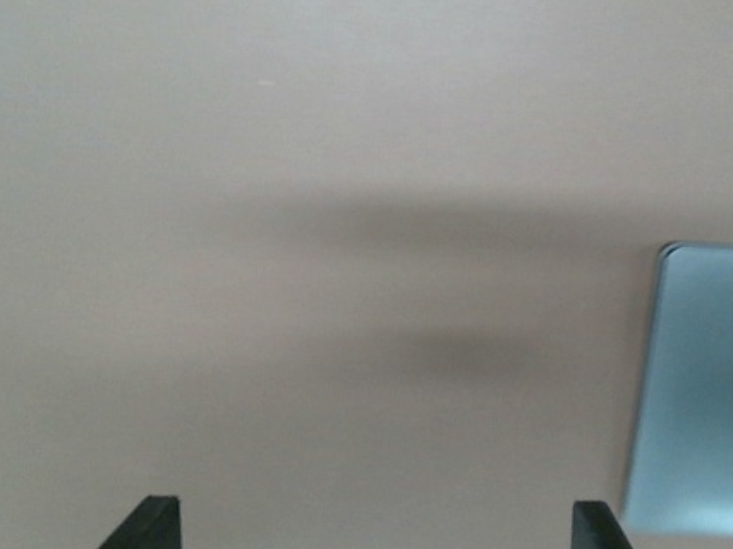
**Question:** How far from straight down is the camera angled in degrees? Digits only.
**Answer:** 16

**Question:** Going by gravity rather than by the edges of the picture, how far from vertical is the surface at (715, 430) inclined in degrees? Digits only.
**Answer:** 90

